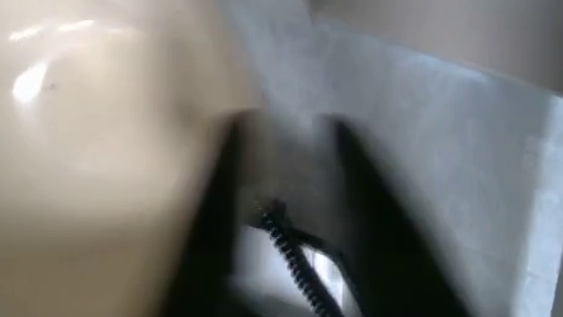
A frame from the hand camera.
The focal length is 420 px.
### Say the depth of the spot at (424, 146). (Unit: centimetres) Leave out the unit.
65.5

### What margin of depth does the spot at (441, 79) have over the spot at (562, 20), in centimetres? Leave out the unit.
14.4

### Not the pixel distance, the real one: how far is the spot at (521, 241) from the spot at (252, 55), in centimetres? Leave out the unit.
50.4

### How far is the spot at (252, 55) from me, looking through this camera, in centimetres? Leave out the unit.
69.5

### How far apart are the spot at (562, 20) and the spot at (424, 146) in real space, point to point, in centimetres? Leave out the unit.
24.0

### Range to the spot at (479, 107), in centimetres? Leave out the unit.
64.0

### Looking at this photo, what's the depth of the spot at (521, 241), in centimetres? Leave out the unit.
63.5

